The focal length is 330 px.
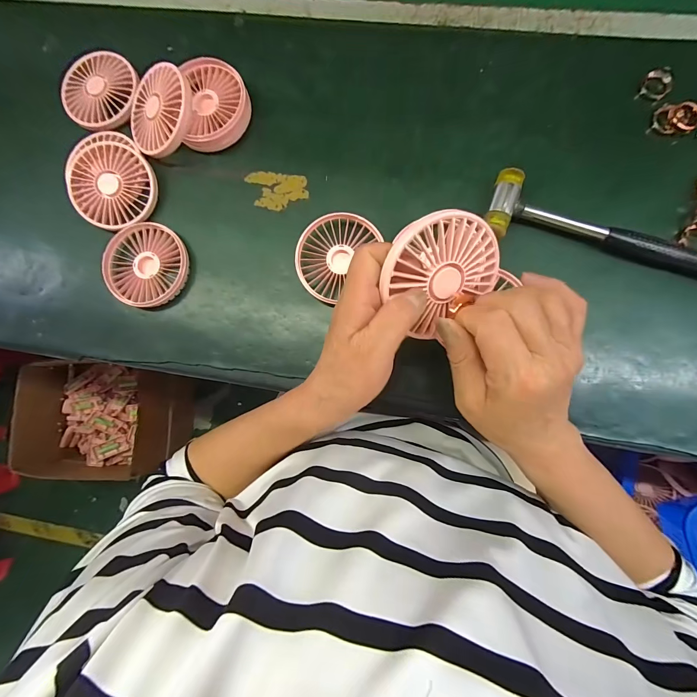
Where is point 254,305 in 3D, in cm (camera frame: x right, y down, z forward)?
(-9.7, -4.4, 34.4)

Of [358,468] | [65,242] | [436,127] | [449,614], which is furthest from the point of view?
[65,242]

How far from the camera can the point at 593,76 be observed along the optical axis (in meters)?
0.330

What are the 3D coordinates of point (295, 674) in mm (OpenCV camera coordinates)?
(-22, 136, 138)

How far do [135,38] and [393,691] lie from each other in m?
0.607

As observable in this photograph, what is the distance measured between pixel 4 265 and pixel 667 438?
70.7 cm

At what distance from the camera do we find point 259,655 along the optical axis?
0.461 ft

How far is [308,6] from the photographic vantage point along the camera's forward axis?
14.46 inches

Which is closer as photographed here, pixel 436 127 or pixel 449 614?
pixel 449 614

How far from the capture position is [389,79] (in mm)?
343

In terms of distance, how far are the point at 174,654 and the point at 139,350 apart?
0.934ft

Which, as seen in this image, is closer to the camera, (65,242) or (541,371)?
(541,371)

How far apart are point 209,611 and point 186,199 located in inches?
14.66

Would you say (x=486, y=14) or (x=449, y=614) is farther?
(x=486, y=14)

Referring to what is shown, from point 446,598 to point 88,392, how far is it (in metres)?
1.048

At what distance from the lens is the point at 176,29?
1.238ft

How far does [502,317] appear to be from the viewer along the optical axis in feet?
0.632

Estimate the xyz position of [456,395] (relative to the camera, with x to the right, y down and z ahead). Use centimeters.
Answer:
(7.5, 3.3, 22.8)

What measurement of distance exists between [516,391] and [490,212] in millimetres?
200

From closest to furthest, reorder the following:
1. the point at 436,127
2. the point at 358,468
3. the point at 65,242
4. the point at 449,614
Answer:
the point at 449,614, the point at 358,468, the point at 436,127, the point at 65,242

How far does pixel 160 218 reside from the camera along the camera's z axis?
36.0cm

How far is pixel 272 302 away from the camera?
34.2 cm

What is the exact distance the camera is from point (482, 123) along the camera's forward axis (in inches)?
13.28
